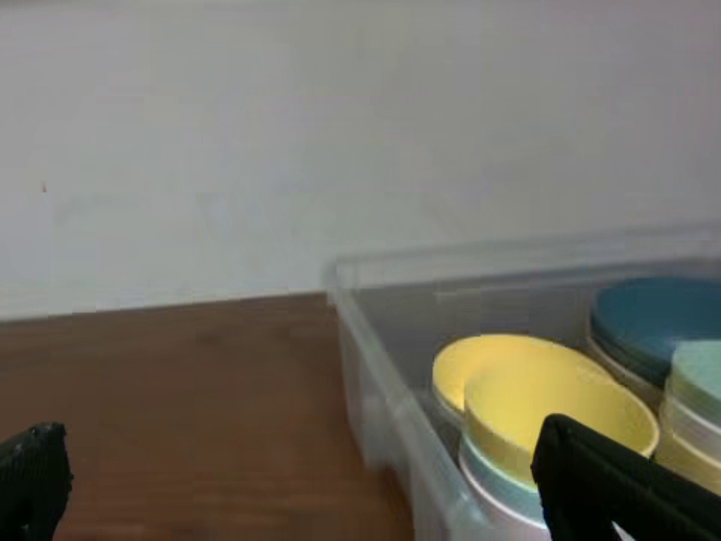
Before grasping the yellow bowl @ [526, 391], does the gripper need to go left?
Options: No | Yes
No
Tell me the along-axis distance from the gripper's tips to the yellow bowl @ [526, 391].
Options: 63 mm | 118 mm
118 mm
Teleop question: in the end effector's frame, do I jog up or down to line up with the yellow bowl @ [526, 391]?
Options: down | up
down
